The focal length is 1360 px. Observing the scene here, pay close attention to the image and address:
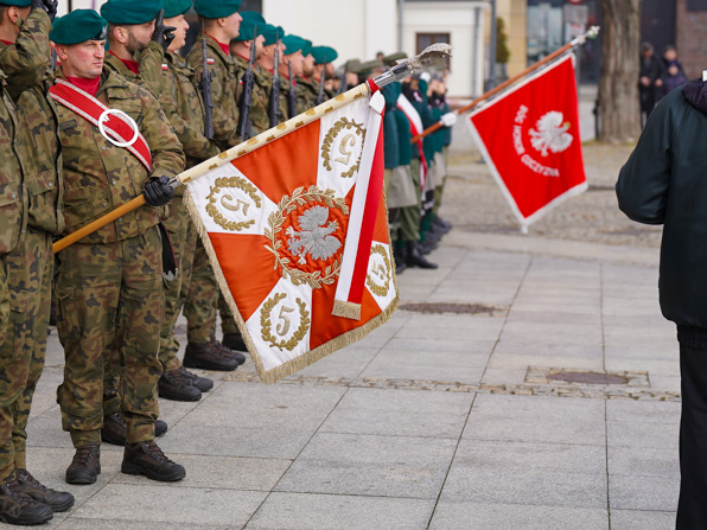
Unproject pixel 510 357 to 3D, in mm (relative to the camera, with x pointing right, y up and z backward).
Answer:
(1042, -614, -9042)

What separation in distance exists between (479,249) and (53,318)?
6.88m

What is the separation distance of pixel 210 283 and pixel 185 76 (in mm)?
1458

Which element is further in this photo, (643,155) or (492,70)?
(492,70)

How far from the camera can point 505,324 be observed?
10428mm

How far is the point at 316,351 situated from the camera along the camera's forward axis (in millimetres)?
5958

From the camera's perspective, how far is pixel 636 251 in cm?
1537

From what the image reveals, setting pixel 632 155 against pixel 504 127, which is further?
pixel 504 127

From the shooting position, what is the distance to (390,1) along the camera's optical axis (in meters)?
46.0

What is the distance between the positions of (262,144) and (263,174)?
135 mm

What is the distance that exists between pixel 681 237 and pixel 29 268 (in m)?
2.43

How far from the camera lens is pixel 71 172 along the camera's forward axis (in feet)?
19.1

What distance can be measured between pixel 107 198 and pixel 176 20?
2.47 metres

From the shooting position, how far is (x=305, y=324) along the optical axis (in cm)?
593

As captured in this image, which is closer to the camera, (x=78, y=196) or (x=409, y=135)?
(x=78, y=196)

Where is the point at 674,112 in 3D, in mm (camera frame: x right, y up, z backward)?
(1101, 526, -4689)

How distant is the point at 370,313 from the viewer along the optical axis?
6.03 meters

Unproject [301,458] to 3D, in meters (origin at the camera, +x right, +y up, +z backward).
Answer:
(-0.24, -0.91, -6.37)

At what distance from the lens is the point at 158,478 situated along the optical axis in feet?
19.6

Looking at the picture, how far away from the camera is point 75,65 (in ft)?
19.1

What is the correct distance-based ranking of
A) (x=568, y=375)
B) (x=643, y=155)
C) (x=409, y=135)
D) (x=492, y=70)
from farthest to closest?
(x=492, y=70)
(x=409, y=135)
(x=568, y=375)
(x=643, y=155)

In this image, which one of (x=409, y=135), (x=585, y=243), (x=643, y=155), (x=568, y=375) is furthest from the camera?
(x=585, y=243)

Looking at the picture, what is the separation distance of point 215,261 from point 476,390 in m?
2.59
